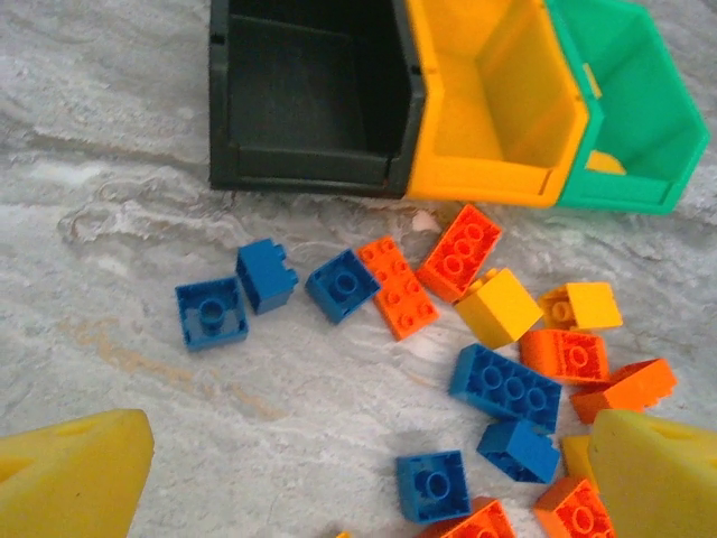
[request] Would shoving the glossy studded legos rightward bring it closer to the middle of the picture?
[reply] No
[request] To centre the glossy studded legos by extending the frame, which side should I extend, left or right?
[reply] Right
